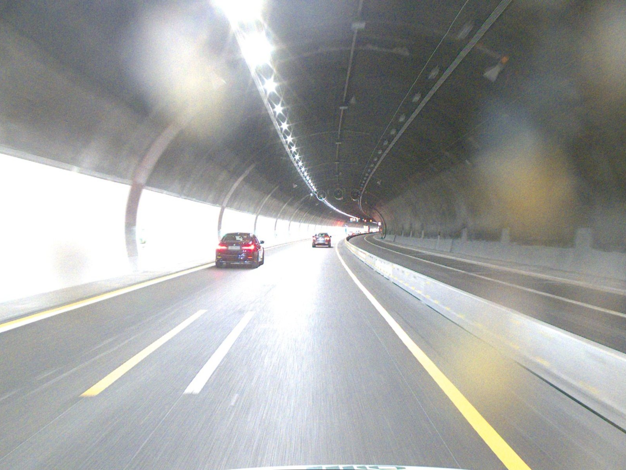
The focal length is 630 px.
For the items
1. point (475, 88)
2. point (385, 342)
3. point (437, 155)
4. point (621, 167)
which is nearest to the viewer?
point (385, 342)

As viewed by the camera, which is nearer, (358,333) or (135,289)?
(358,333)

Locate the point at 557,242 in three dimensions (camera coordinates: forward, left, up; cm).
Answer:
(2591, -1008, -28)

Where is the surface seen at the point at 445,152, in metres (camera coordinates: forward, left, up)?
(37.55, -7.93, 4.68)

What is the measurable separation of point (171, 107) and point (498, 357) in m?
16.1

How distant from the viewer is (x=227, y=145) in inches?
1279

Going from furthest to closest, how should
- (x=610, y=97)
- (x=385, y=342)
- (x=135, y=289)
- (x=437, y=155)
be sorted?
(x=437, y=155) → (x=610, y=97) → (x=135, y=289) → (x=385, y=342)

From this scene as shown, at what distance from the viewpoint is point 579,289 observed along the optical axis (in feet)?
56.5

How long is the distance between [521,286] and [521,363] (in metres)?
11.3

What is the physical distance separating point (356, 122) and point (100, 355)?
33257 mm

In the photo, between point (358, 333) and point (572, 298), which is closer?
point (358, 333)

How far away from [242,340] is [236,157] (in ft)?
93.3

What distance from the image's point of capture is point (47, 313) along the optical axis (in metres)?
11.9

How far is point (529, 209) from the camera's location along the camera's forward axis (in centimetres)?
2935

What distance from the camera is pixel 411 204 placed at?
67.1 m

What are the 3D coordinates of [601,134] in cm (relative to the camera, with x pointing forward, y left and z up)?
(1997, -918, 303)

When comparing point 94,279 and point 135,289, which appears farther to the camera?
point 94,279

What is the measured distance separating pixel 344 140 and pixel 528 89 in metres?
27.2

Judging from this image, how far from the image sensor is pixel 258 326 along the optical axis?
1040 cm

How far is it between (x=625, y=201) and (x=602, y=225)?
6.15ft

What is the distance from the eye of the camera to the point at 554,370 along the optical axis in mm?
6477

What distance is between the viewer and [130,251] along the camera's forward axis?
23090 millimetres

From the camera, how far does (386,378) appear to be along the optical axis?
672 cm
